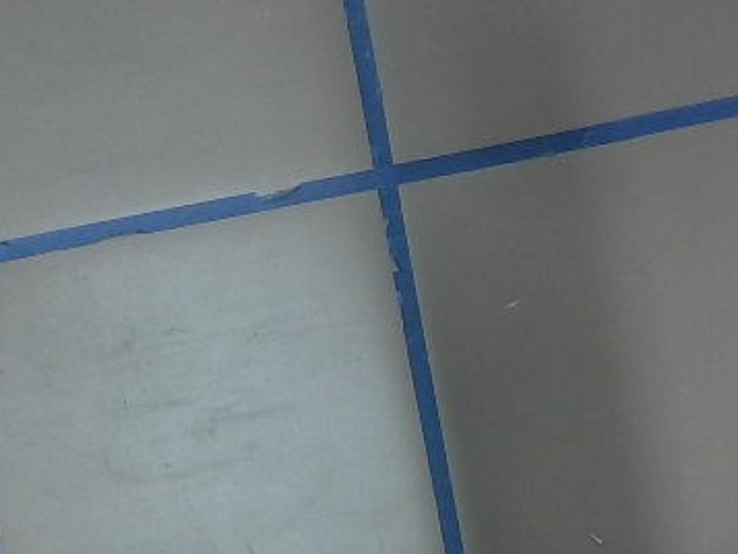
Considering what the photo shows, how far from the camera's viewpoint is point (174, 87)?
0.466 meters

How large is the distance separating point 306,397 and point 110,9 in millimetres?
208

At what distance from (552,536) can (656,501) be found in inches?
2.25

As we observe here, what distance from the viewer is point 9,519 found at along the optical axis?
1.645 feet

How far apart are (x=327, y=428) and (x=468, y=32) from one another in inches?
8.13

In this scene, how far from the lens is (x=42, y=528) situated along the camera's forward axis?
50.2cm

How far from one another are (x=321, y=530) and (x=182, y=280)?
14.9cm

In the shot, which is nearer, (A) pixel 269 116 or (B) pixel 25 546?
(A) pixel 269 116

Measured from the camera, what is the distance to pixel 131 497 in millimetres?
499

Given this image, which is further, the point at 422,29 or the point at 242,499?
the point at 242,499

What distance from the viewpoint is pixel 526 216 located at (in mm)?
475

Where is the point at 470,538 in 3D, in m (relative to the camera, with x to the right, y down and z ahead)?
(0.054, 0.138, 0.503)

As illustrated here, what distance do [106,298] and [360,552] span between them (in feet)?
0.610

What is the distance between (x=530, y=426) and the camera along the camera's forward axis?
492 mm

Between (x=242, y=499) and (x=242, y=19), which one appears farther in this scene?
(x=242, y=499)

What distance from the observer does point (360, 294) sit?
482 mm

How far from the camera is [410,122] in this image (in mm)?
468

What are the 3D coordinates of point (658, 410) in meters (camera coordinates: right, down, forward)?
(0.149, 0.068, 0.490)

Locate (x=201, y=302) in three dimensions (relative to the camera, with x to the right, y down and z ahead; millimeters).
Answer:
(-83, 13, 483)

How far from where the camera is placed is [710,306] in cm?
48.2

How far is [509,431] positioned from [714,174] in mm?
162
